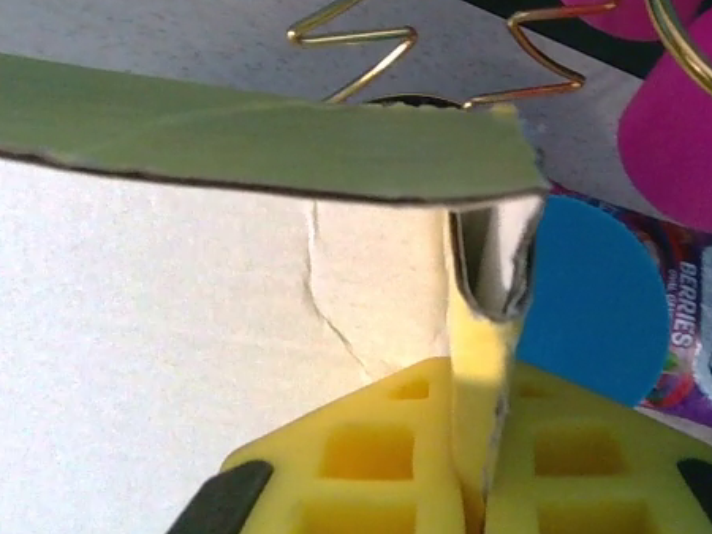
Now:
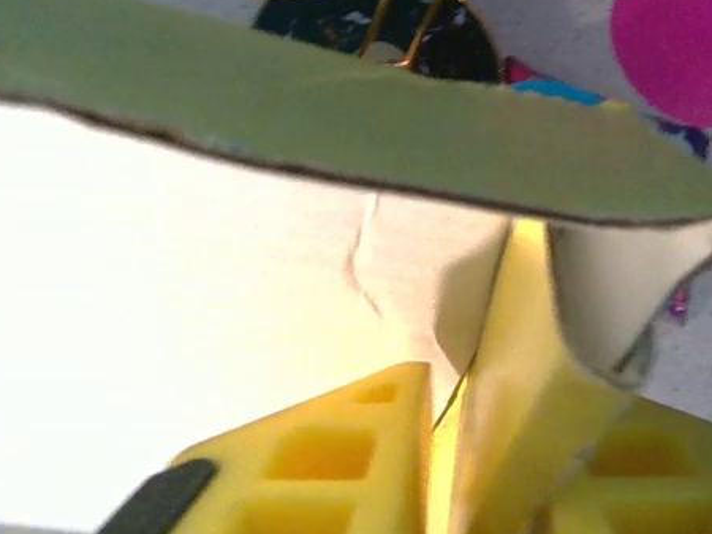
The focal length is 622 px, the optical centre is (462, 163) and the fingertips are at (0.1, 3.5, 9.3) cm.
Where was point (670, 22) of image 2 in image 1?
[668, 131]
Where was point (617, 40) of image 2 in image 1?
[625, 152]
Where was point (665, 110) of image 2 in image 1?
[678, 216]
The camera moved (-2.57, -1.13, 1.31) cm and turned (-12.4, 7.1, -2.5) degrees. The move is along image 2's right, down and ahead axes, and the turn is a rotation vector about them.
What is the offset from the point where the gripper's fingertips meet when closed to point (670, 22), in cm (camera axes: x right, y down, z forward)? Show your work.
Match in image 1: (668, 131)
Lens distortion: small
Corrected for the turn = (668, 131) rotated by (12.4, -7.1, 2.5) degrees = (595, 3)
Shift in x = 595 − 670 = -75 px
Pixels from centre = 595 − 462 = 133 px
Depth = (focal length × move right − pixels from centre × move ahead) ÷ shift = (622 × (-2.57) − 133 × 1.31) ÷ (-75) = (-1598.54 − 174.23) ÷ (-75) = -1772.77 ÷ (-75) = 23.6 cm
Right of the camera = (x − centre x) × depth ÷ focal length = (670 − 462) × 23.6 ÷ 622 = 7.9 cm
Down from the camera = (y − centre y) × depth ÷ focal length = (22 − 163) × 23.6 ÷ 622 = -5.3 cm
From the fingertips = (right, down, depth) − fingertips = (7.9, -5.3, 23.6) − (0.1, 3.5, 9.3) = (7.8, -8.8, 14.3) cm
Would the fingertips close on that exact spot? no
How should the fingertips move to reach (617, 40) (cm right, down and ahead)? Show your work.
Match in image 1: (625, 152)
Lens distortion: small
Corrected for the turn = (625, 152) rotated by (12.4, -7.1, 2.5) degrees = (551, 22)
Shift in x = 551 − 617 = -66 px
Pixels from centre = 551 − 462 = 89 px
Depth = (focal length × move right − pixels from centre × move ahead) ÷ shift = (622 × (-2.57) − 89 × 1.31) ÷ (-66) = (-1598.54 − 116.59) ÷ (-66) = -1715.13 ÷ (-66) = 26.0 cm
Right of the camera = (x − centre x) × depth ÷ focal length = (617 − 462) × 26.0 ÷ 622 = 6.5 cm
Down from the camera = (y − centre y) × depth ÷ focal length = (40 − 163) × 26.0 ÷ 622 = -5.1 cm
From the fingertips = (right, down, depth) − fingertips = (6.5, -5.1, 26.0) − (0.1, 3.5, 9.3) = (6.4, -8.6, 16.7) cm
Would the fingertips close on that exact spot? no
